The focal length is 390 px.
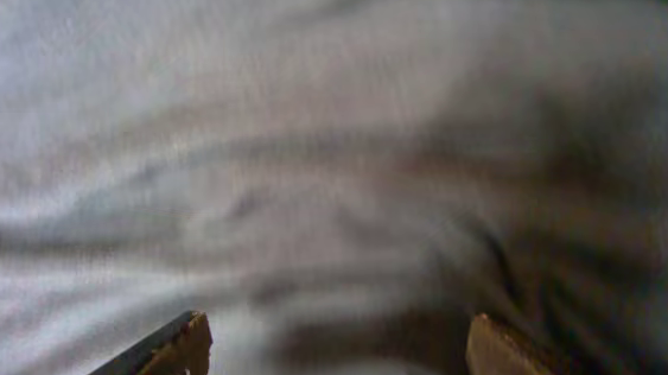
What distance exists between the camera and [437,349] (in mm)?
110

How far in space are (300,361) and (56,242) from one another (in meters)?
0.122

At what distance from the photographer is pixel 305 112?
0.117 metres

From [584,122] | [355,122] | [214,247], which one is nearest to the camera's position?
[584,122]

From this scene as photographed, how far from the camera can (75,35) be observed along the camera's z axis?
0.149 meters

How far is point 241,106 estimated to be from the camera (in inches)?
4.93

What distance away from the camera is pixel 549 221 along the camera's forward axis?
96 millimetres

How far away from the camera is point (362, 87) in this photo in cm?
11.0

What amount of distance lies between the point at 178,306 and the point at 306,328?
5.4 cm

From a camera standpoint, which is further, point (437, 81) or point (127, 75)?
point (127, 75)

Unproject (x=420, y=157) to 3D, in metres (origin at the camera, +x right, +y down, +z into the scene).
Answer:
(0.024, -0.008, 0.106)

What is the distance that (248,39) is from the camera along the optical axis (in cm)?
12.2

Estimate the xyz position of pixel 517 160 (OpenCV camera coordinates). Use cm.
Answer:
(4.7, -0.7, 9.7)

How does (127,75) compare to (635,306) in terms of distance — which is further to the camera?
(127,75)

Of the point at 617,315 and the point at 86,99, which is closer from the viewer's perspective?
the point at 617,315

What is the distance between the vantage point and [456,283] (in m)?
0.106

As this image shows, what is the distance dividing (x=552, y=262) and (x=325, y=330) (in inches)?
2.74

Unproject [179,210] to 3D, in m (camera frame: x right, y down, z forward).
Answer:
(-0.056, 0.008, 0.140)

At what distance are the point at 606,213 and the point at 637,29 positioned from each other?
4.2cm

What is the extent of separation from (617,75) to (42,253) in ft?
0.725

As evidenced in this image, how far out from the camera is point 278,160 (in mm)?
123

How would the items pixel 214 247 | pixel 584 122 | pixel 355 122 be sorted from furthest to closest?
1. pixel 214 247
2. pixel 355 122
3. pixel 584 122

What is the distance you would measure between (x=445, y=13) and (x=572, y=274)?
0.074 m
